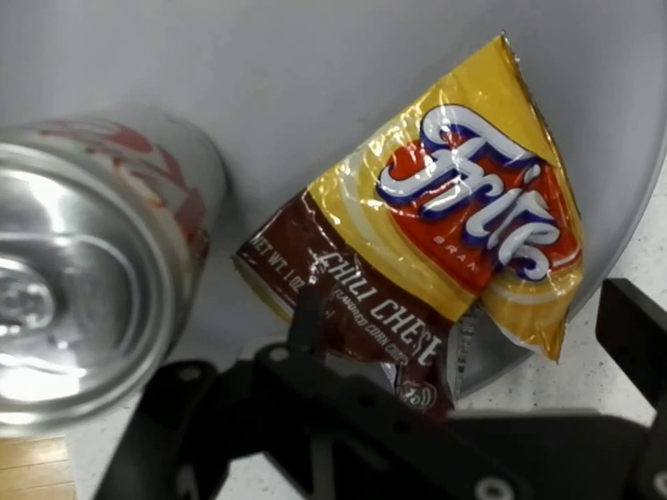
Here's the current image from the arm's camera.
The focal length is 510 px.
Along the camera's viewing axis, point (593,300) is 0.239 meters out.
Of the two, the chip bag near (424,207) and point (111,297), the farther is the chip bag near (424,207).
Looking through the camera, the plate near (306,70) is about 0.186 meters away.
In the real scene, the chip bag near (424,207) and the plate near (306,70) are separated by 0.066 meters, point to point.
